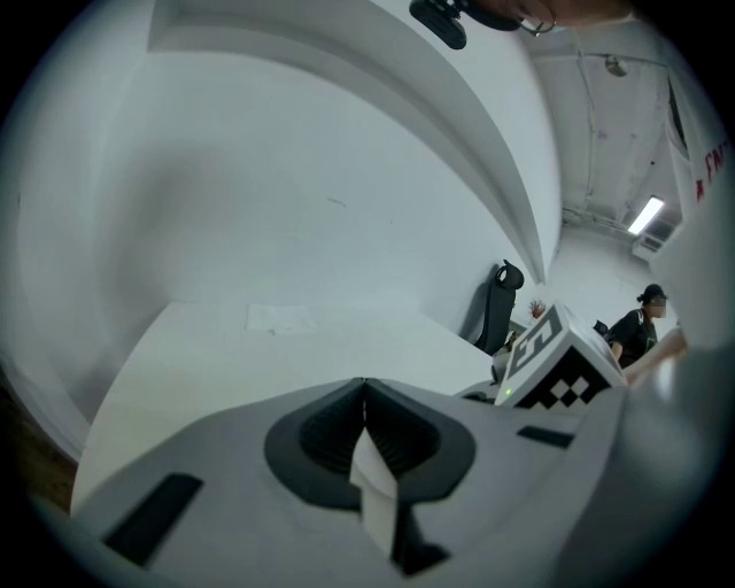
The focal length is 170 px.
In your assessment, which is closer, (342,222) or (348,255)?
(342,222)

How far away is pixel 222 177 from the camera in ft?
0.771

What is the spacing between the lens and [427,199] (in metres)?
0.507

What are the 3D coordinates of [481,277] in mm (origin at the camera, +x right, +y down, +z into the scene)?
(693, -102, 935)

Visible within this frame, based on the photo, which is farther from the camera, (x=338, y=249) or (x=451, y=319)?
(x=451, y=319)

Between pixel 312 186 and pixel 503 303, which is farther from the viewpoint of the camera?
pixel 503 303

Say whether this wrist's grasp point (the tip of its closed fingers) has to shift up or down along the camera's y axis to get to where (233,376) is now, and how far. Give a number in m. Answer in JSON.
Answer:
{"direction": "down", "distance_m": 0.056}

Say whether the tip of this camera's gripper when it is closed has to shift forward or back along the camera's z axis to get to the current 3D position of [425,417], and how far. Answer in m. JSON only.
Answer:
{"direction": "back", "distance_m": 0.054}

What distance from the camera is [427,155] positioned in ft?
1.451

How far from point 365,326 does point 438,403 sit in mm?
375

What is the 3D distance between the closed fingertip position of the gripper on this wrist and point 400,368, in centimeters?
23.2

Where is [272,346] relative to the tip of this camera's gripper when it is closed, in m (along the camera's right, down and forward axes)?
(-0.168, 0.035, 0.157)

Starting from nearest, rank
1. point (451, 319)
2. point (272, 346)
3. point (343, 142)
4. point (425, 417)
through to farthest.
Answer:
point (425, 417) < point (272, 346) < point (343, 142) < point (451, 319)

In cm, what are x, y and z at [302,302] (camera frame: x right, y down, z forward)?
(-16.4, 2.2, 42.4)

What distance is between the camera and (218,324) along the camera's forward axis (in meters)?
0.261

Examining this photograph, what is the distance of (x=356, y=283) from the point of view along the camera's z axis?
48.8 centimetres

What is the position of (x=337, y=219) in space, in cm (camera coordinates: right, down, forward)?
(-7.2, -17.8, 39.2)

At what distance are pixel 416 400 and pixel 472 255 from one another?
90.8 cm

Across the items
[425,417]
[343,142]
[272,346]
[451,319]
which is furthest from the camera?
[451,319]

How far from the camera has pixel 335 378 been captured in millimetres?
249

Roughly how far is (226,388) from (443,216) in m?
0.734

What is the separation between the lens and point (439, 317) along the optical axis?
2.677 ft

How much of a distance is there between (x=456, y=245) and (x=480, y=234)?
229 millimetres

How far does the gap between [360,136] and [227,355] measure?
52.4 centimetres

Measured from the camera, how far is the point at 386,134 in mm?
358

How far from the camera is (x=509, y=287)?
98.1 centimetres

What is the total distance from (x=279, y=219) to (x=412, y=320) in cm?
48.2
